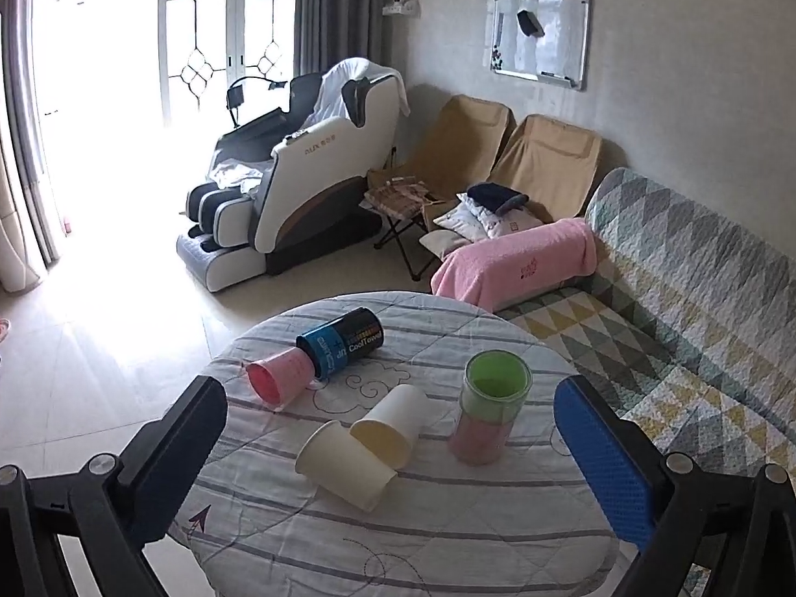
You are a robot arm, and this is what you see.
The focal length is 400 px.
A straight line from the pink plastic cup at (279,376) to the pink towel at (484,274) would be 77 cm long.
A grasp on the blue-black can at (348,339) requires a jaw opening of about 6 cm.
